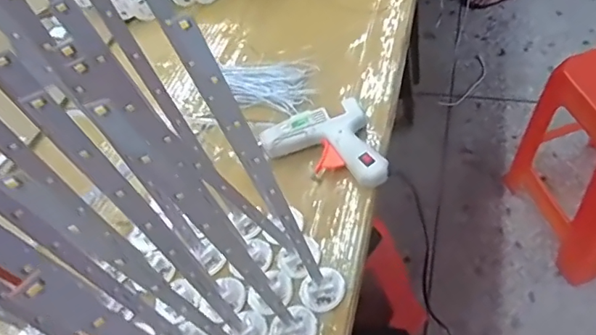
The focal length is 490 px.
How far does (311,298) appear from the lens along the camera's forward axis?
1.421 ft

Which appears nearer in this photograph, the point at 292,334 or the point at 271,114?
the point at 292,334

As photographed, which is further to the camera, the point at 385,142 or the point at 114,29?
the point at 385,142

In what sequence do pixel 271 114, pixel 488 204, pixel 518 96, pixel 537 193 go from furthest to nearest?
1. pixel 518 96
2. pixel 488 204
3. pixel 537 193
4. pixel 271 114

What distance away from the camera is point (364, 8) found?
717mm

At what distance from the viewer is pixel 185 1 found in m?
0.76

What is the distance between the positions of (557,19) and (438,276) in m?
1.17

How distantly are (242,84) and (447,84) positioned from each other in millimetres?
1201

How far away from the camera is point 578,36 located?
1.65 m

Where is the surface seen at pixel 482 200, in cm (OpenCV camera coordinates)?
(52.7, 9.6, 133.3)

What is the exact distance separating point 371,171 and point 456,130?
110.3 cm

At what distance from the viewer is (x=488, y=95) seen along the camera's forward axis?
153.1 centimetres

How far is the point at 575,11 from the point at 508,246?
3.588ft

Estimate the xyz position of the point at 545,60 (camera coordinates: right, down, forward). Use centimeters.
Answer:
(89.6, -38.8, 162.0)

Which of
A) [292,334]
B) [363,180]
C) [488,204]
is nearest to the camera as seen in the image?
[292,334]

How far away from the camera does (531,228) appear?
1218 mm

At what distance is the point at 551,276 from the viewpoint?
1.15 meters

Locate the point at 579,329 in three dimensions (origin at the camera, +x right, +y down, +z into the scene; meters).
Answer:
(0.656, 0.382, 1.064)

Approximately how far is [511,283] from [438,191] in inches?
13.39

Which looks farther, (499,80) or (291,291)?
(499,80)

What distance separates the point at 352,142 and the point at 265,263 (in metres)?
0.15

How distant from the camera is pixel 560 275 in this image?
3.732ft

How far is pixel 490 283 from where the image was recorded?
1203mm
